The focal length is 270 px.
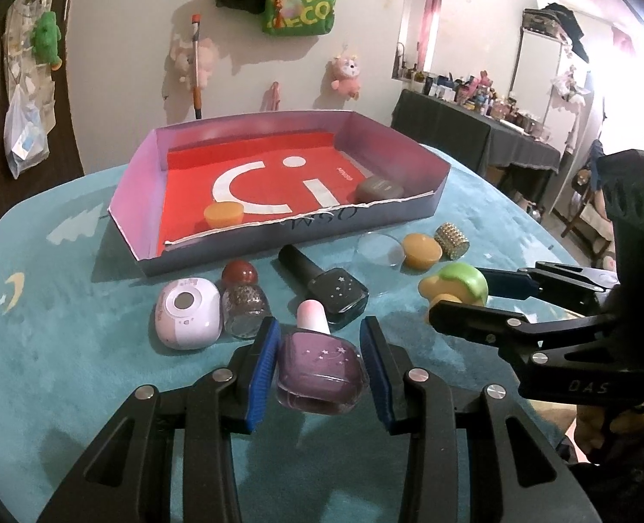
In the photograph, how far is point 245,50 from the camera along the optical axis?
0.892 m

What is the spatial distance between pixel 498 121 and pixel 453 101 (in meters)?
0.326

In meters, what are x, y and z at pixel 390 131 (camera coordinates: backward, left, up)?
(-0.319, -0.093, 0.175)

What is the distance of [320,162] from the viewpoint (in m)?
0.356

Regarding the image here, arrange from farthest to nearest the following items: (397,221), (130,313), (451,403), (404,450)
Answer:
(397,221) > (130,313) > (404,450) > (451,403)

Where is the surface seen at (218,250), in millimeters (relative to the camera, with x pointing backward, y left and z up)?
(-189, 77, 8)

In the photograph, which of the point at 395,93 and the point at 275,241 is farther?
the point at 395,93

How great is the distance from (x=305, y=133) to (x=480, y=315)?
359 millimetres

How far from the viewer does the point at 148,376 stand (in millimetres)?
128

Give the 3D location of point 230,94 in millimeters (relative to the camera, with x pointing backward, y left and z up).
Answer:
(-1020, 430, 788)

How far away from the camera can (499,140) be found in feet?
3.073

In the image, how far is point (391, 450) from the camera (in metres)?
0.115

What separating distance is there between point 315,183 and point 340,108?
1.230 m

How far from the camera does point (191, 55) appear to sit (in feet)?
2.471

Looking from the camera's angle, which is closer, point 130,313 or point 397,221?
point 130,313

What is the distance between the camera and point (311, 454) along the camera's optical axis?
112 mm

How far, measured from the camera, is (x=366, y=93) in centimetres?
126.2

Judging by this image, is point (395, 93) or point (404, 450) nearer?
point (404, 450)

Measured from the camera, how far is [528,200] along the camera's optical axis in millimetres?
1608

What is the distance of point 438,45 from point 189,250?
185.4 cm

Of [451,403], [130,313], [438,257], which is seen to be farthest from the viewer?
[438,257]

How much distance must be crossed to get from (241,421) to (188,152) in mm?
349

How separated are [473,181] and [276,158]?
0.336 m
